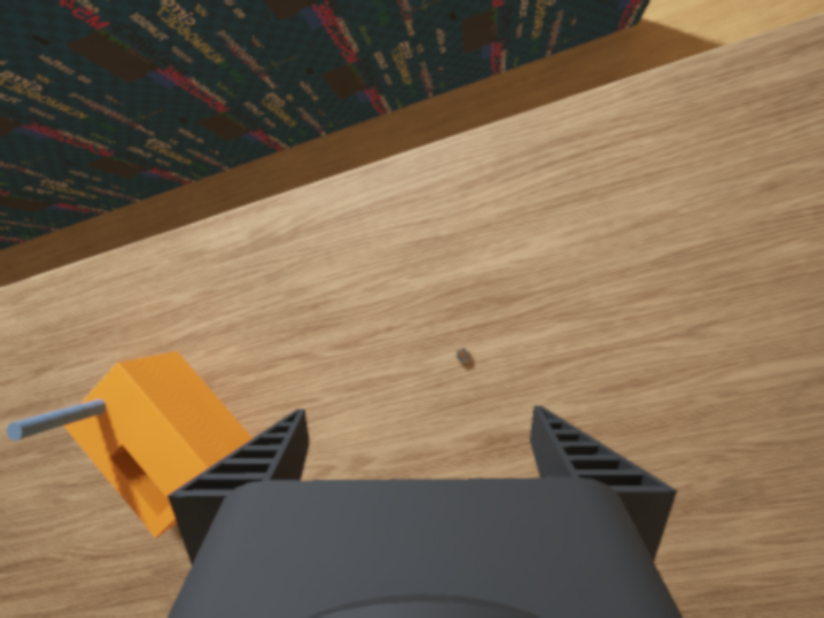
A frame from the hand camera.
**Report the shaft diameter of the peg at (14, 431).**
~0.011 m

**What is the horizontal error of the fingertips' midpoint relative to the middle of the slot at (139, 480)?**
~0.247 m

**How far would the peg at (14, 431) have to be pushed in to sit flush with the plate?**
~0.060 m

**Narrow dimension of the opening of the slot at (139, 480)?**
~0.016 m

